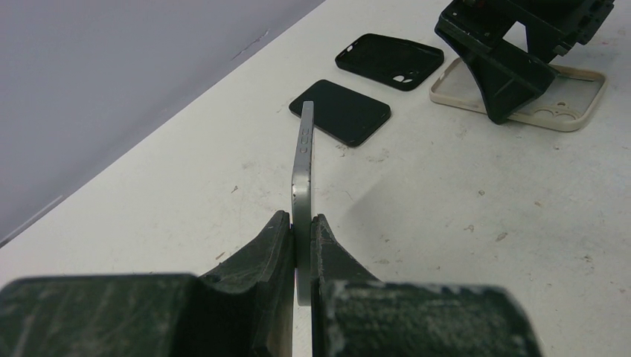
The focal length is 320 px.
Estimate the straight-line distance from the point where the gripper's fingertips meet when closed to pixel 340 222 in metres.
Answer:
0.18

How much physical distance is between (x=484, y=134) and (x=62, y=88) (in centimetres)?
62.4

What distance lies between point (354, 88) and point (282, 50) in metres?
0.22

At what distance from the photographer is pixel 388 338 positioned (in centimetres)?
3.0

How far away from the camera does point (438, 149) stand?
0.33 metres

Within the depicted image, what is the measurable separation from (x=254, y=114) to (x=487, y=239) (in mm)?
367

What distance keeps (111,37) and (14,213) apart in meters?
0.37

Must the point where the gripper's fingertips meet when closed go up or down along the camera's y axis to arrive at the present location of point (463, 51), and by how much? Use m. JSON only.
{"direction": "up", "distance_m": 0.129}

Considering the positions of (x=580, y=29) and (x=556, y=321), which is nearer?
(x=556, y=321)

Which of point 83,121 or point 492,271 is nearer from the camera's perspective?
point 492,271

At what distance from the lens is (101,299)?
1.28 inches

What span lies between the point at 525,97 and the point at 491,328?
30.3cm

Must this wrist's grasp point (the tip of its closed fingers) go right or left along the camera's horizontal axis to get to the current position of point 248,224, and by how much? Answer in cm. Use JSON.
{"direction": "left", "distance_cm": 6.9}

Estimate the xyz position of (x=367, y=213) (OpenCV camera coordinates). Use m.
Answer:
(0.053, 0.031, 0.317)

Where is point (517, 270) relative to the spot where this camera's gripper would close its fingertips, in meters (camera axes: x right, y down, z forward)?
(0.158, 0.049, 0.090)

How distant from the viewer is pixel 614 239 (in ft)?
0.75

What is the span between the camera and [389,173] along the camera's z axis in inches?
13.23

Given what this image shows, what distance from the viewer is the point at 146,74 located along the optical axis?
1.896ft

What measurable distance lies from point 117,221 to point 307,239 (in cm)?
45.4

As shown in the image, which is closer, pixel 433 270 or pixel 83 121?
pixel 433 270

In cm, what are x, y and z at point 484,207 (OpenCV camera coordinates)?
(14.7, 2.1, 27.7)

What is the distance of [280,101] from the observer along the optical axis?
494 millimetres

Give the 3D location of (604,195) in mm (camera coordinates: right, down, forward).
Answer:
(225, 10, 246)

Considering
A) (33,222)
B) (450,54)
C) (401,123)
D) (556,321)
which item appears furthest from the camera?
(33,222)

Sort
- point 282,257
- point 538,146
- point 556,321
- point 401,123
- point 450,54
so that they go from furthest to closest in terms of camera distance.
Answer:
point 450,54 → point 401,123 → point 538,146 → point 556,321 → point 282,257

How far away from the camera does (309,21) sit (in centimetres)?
61.9

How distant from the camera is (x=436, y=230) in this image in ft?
0.92
